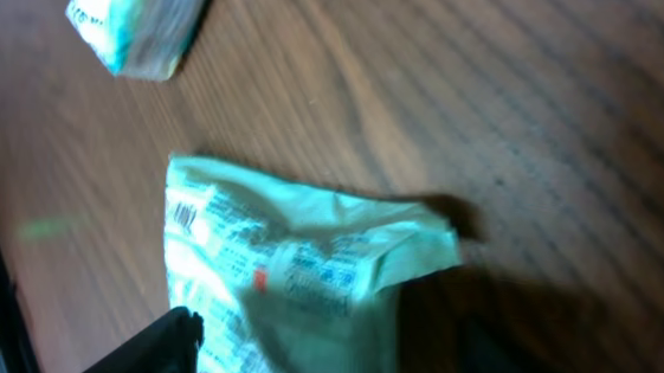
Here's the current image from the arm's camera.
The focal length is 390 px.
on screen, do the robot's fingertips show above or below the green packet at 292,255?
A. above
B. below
B. below
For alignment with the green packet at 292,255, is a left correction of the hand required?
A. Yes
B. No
A. Yes
